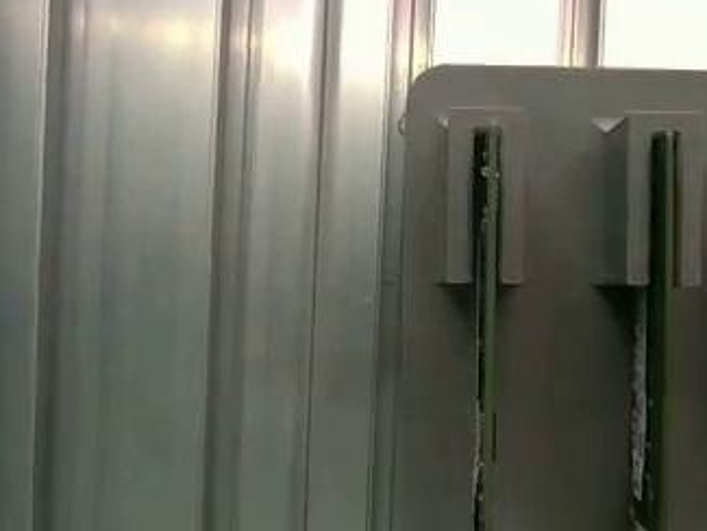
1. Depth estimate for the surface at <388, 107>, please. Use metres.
Around 0.203m
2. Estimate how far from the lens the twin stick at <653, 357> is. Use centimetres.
Around 17.1cm
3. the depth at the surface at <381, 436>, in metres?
Around 0.201m
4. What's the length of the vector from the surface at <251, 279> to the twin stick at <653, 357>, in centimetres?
Around 9.3cm
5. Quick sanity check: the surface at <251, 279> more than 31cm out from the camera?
No
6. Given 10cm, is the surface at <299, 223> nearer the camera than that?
No
